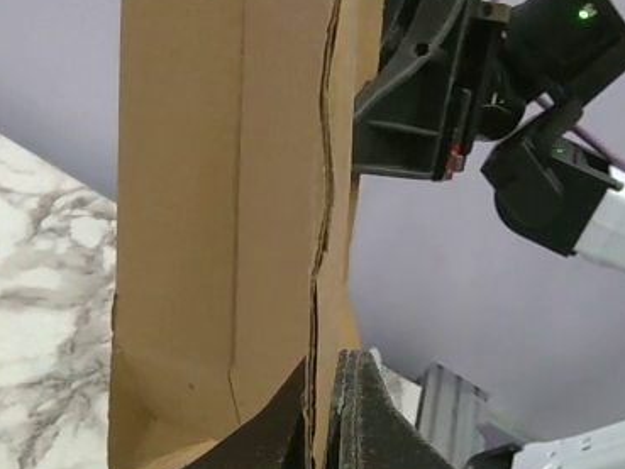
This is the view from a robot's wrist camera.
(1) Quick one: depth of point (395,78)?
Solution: 32.0 cm
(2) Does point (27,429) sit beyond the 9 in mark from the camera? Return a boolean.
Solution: true
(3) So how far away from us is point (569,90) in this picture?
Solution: 37.4 cm
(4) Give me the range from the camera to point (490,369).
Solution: 84.9 cm
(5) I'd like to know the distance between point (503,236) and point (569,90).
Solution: 40.6 cm
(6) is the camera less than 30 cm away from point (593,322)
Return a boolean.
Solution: false
